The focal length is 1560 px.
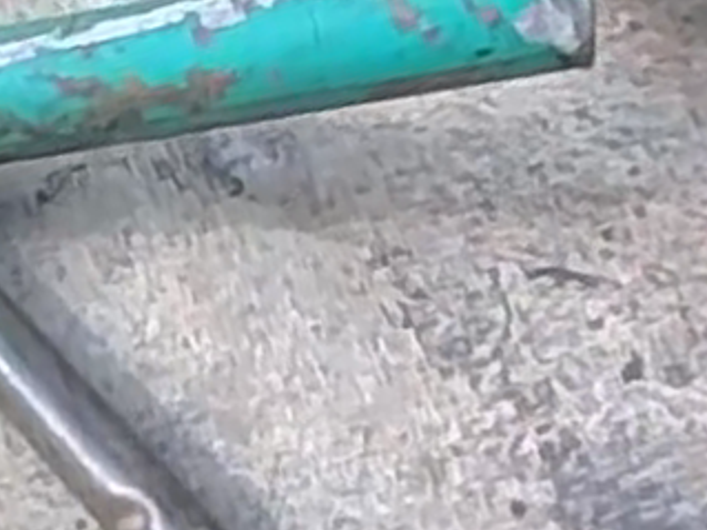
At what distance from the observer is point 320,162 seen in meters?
0.41

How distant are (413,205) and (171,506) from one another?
4.54 inches

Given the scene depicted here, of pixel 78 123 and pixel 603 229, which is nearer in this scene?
pixel 78 123

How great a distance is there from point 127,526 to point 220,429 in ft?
0.13

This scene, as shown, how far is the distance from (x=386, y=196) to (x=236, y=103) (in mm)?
72

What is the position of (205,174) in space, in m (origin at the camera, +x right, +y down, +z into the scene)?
(-0.038, -0.023, 0.403)

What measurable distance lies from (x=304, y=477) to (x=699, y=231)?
122 millimetres

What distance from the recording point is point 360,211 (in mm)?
400

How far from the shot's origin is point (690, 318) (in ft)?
1.28

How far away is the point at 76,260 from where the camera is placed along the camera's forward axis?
385 millimetres

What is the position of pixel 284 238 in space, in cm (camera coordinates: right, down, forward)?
(-1.7, -0.7, 39.3)

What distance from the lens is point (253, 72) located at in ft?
1.12

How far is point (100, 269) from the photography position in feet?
1.26

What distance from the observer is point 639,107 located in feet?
1.41

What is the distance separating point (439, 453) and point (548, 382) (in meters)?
0.03

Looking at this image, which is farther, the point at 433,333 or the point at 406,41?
the point at 433,333

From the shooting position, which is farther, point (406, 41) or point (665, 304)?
point (665, 304)

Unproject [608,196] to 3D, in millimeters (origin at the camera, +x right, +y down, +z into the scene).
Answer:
(63, -18, 411)

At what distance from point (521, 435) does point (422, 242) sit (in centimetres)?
5.7

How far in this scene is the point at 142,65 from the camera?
1.116 ft

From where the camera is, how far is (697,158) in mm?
420
